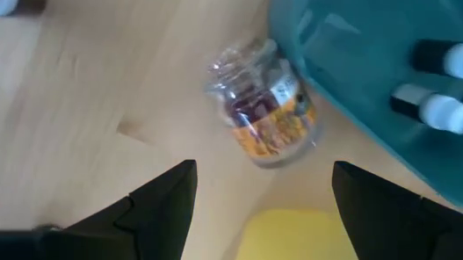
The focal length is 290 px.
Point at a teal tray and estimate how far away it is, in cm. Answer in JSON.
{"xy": [352, 15], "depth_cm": 15.3}
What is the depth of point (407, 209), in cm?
6.8
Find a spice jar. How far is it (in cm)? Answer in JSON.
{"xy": [266, 108], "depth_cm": 12.0}
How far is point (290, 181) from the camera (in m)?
0.183
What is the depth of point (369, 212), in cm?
8.1
